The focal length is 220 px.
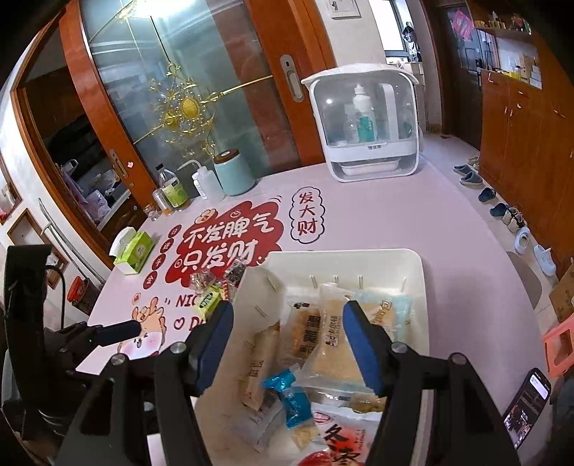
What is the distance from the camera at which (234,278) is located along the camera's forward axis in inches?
16.27

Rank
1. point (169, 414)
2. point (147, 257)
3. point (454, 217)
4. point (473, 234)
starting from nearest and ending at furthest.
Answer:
point (169, 414), point (473, 234), point (454, 217), point (147, 257)

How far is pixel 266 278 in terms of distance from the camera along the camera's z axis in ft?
1.183

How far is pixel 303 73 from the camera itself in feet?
1.609

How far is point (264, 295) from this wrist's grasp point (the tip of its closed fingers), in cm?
22.9

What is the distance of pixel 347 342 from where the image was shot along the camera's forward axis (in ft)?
0.714

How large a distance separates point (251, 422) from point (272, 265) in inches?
9.51

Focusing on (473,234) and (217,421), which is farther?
(473,234)

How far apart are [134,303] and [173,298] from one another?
0.519 ft

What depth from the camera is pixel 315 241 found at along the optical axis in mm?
446

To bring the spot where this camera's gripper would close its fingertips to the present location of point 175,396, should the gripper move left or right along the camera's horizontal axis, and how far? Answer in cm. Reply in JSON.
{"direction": "left", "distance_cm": 3.6}

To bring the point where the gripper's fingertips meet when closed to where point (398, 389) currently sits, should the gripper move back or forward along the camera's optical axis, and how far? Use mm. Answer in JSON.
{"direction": "back", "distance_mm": 75}

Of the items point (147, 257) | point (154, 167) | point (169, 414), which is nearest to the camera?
point (169, 414)

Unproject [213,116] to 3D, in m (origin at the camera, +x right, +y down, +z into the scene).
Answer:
(-0.250, -0.438, 0.613)

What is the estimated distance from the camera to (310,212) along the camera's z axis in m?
0.519

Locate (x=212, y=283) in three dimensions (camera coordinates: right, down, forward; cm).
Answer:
(-15.6, 7.5, 43.2)

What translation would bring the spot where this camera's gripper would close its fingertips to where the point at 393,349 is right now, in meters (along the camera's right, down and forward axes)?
(0.041, 0.005, -0.056)

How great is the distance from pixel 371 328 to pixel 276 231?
427mm

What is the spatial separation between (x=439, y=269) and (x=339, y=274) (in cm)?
18.4

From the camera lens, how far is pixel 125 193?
142.5 centimetres

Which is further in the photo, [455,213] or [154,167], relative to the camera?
[154,167]

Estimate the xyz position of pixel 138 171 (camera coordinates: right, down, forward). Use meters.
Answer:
(-0.627, -0.318, 0.729)

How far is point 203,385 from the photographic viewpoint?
0.066 meters

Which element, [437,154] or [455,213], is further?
[437,154]

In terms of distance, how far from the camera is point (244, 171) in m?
0.654

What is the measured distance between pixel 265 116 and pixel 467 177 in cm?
190.7

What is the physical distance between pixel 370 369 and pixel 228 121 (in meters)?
0.770
